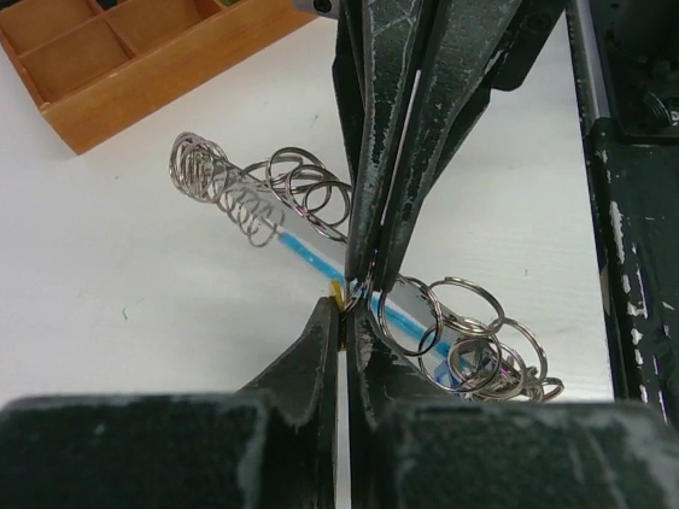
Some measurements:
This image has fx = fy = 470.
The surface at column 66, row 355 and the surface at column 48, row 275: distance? The segment joining the surface at column 66, row 355 and the surface at column 48, row 275 has a length of 6.9 cm.
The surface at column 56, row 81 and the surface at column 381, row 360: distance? The segment joining the surface at column 56, row 81 and the surface at column 381, row 360 has a length of 46.3 cm.
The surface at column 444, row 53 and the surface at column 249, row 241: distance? The segment joining the surface at column 444, row 53 and the surface at column 249, row 241 has a length of 25.7 cm.
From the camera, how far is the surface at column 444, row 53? The depth of the surface at column 444, row 53 is 9.4 cm.
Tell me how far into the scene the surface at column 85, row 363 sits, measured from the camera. From the lens, the surface at column 85, row 363 is about 30.6 cm away.
